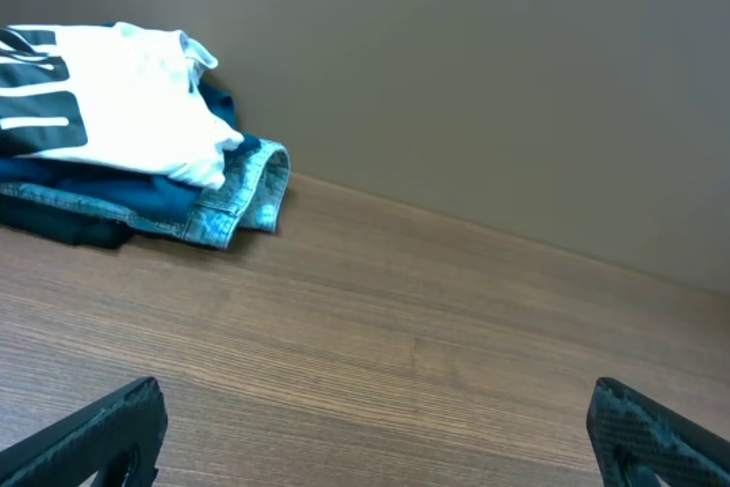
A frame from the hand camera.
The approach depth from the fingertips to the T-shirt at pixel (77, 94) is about 0.302 m.
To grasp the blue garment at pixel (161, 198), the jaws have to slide left.
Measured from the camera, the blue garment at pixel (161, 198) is 0.363 m away.
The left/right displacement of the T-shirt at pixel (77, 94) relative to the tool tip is 0.248 m left.
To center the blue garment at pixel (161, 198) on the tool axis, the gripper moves 0.183 m left and 0.053 m down.
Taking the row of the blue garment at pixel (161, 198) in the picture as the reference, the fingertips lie below it.
